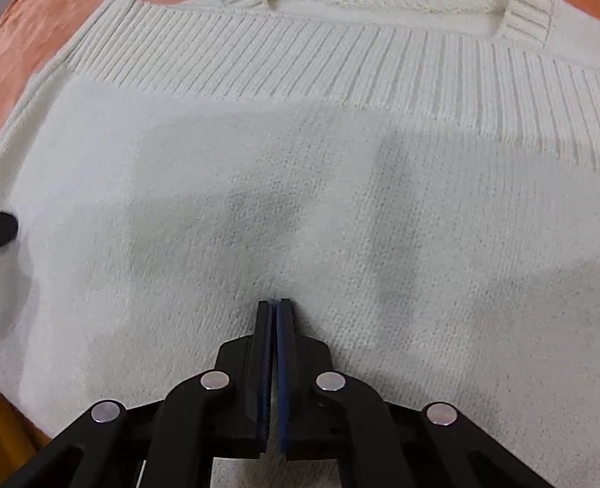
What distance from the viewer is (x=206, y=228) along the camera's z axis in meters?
0.125

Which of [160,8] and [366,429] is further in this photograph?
[160,8]

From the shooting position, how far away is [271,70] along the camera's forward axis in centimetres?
13.9

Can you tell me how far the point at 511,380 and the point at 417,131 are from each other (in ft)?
0.304

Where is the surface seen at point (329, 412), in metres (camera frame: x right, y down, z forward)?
(0.007, 0.039, 0.074)

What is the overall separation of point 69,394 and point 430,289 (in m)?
0.150

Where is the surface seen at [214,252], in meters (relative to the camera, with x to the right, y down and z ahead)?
(-0.030, 0.003, 0.122)

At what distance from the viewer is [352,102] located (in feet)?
0.416

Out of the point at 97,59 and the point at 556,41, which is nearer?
the point at 556,41

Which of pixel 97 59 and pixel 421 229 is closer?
pixel 421 229

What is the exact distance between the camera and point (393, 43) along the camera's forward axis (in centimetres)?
13.2

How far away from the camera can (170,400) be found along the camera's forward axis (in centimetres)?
7.0

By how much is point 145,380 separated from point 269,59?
5.58 inches

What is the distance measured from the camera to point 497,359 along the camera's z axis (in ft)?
0.316

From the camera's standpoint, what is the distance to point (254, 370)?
0.085 metres

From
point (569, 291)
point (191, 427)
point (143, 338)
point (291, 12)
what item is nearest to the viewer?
point (191, 427)

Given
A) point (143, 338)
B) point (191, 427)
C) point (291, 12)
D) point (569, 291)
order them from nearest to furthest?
1. point (191, 427)
2. point (569, 291)
3. point (143, 338)
4. point (291, 12)

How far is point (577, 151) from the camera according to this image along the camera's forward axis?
103 millimetres

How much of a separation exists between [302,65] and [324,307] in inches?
3.89

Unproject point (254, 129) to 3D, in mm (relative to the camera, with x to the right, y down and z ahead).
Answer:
(-18, -44, 131)

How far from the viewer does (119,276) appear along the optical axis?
12.7 cm

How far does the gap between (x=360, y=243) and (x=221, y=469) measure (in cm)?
9.0
